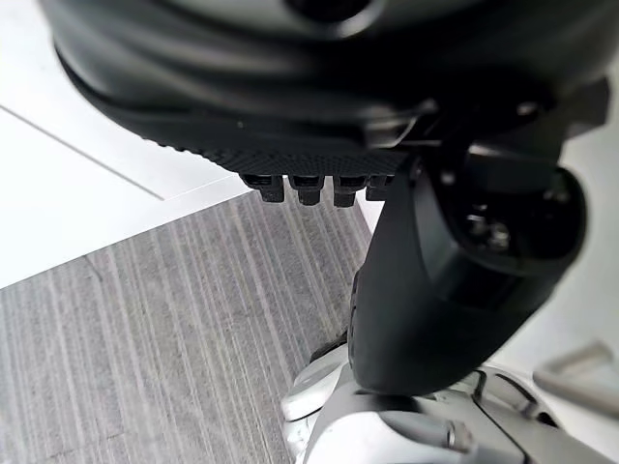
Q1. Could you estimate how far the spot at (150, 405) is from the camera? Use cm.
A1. 61

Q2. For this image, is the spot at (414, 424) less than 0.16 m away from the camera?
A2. Yes.

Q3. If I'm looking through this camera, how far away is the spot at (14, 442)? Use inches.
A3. 24

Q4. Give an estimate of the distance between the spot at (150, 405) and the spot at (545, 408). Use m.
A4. 0.73

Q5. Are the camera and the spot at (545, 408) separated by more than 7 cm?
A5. Yes.

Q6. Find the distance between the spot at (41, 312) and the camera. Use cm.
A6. 68

